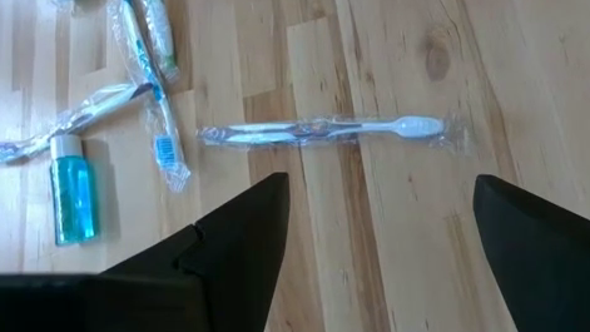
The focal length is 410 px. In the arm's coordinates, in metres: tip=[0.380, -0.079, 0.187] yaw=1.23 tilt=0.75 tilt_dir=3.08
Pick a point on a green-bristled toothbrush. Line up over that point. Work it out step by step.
Green-bristled toothbrush: pixel (158, 20)
Where the gripper would land: (431, 248)
Offset right in the image ~ -0.217 m
Offset up in the image ~ 0.194 m
Image right, in the arm's axes = (cos(yaw), sin(yaw)) = (cos(1.23), sin(1.23)) = (0.334, 0.942)
Image up, in the arm's axes = (-sin(yaw), cos(yaw)) = (-0.942, 0.334)
Move = offset right * image right + offset up * image up = -0.217 * (0.334, 0.942) + 0.194 * (-0.942, 0.334) = (-0.255, -0.140) m
Goal = tip + move = (0.380, -0.079) + (-0.255, -0.140) = (0.125, -0.219) m
Length of the move = sqrt((-0.255)**2 + (-0.140)**2) = 0.291 m
Lined up to begin with (within 0.02 m)? 0.291 >= 0.02, so no
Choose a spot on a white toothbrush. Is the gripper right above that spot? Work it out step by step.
White toothbrush: pixel (414, 127)
Where the gripper would land: (431, 248)
Offset right in the image ~ -0.005 m
Offset up in the image ~ 0.076 m
Image right, in the arm's axes = (cos(yaw), sin(yaw)) = (cos(1.23), sin(1.23)) = (0.334, 0.942)
Image up, in the arm's axes = (-sin(yaw), cos(yaw)) = (-0.942, 0.334)
Move = offset right * image right + offset up * image up = -0.005 * (0.334, 0.942) + 0.076 * (-0.942, 0.334) = (-0.073, 0.021) m
Goal = tip + move = (0.380, -0.079) + (-0.073, 0.021) = (0.307, -0.058) m
Length of the move = sqrt((-0.073)**2 + 0.021**2) = 0.076 m
Lined up (within 0.02 m)? 0.076 >= 0.02, so no
